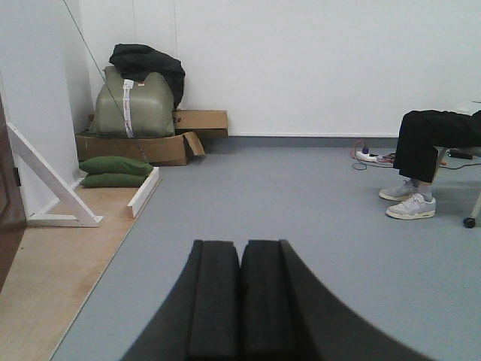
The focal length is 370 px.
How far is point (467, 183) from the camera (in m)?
2.611
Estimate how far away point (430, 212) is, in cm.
213.0
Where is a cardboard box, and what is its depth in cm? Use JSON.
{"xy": [207, 123], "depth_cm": 307.6}
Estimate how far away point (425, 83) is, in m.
3.199
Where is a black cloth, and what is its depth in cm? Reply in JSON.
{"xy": [136, 60], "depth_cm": 291.0}
